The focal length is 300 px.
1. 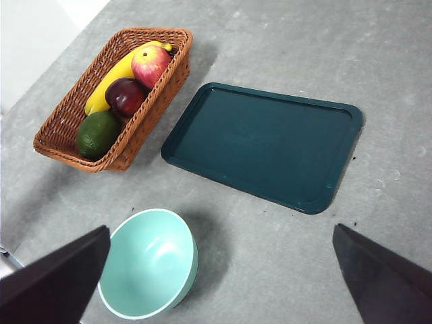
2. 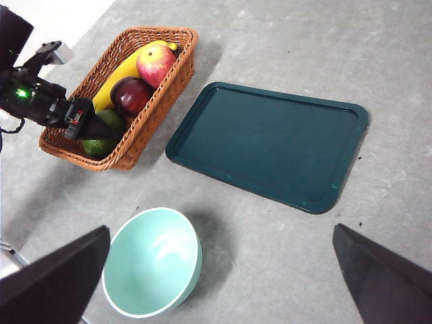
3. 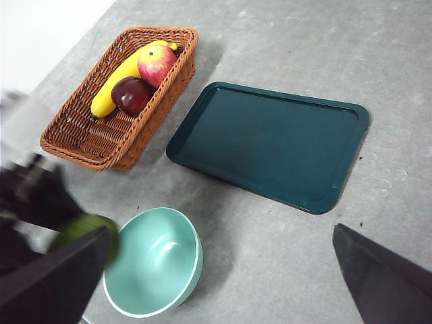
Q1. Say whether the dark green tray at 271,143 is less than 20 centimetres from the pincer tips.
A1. No

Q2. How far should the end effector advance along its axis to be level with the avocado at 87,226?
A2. About 11.9 centimetres

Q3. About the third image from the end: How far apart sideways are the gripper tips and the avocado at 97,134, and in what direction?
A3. Left: 19.1 centimetres

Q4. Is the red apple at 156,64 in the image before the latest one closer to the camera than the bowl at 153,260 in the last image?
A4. No

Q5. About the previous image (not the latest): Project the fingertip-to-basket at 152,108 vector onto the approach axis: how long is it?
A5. About 35.3 centimetres

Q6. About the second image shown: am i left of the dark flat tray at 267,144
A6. Yes

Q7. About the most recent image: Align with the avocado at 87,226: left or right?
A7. Left

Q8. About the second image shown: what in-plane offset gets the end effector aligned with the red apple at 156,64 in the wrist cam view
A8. Left: 10.6 centimetres; up: 3.9 centimetres

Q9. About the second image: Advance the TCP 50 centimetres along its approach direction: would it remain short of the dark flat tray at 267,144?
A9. No

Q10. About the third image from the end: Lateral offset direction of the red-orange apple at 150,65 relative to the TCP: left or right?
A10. Left

